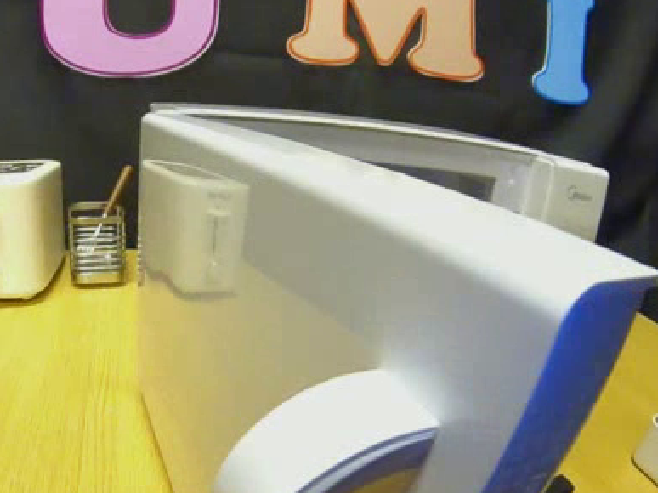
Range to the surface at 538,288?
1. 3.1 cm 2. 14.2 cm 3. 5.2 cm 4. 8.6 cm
4
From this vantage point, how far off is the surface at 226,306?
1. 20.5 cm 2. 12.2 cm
1
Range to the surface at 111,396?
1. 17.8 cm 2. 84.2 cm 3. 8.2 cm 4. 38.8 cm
4
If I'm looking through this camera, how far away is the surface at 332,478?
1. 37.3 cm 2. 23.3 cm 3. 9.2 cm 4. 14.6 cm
3
